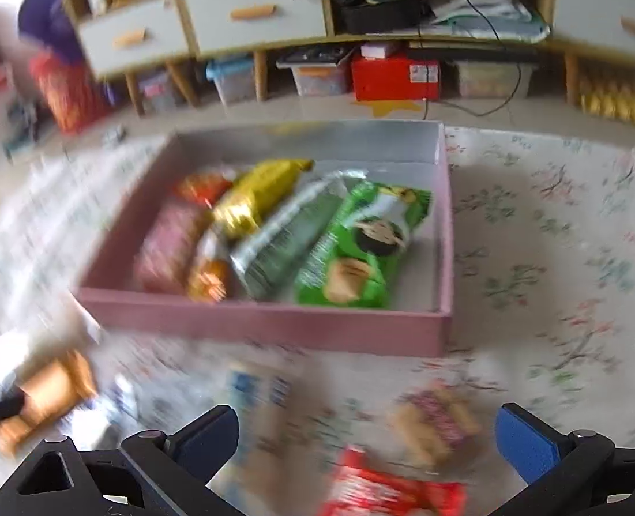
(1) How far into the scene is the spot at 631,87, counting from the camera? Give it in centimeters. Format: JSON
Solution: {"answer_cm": 97.8}
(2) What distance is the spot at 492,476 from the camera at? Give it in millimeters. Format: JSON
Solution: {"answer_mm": 191}
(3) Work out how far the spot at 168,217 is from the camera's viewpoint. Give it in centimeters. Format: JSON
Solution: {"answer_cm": 33.1}
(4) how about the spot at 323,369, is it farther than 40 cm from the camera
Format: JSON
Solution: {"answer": false}
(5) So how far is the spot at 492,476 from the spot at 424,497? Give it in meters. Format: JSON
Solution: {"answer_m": 0.051}
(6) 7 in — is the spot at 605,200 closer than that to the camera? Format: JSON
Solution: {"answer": false}
